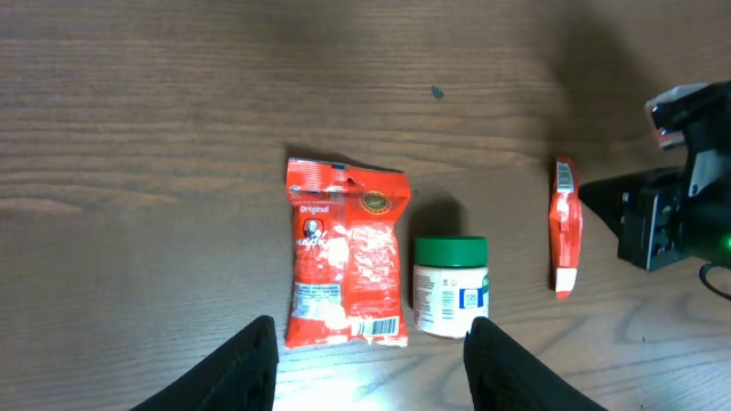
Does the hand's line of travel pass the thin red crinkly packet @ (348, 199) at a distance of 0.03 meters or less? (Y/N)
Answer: N
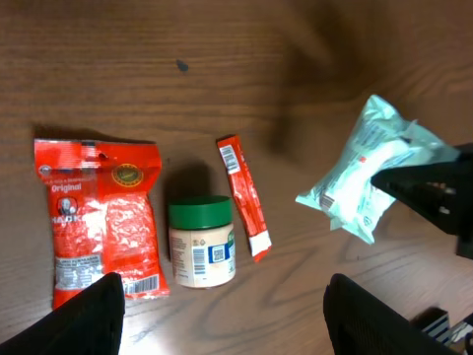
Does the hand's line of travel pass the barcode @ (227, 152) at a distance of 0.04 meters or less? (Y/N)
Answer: N
